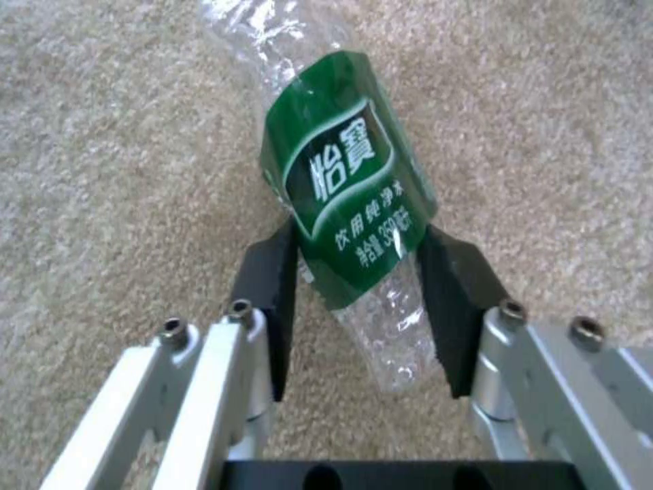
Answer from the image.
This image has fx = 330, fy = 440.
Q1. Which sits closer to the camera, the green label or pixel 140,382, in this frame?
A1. Pixel 140,382

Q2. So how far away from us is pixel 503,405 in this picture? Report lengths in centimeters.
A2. 8.6 centimeters

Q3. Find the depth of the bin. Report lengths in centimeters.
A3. I can't spot any bin.

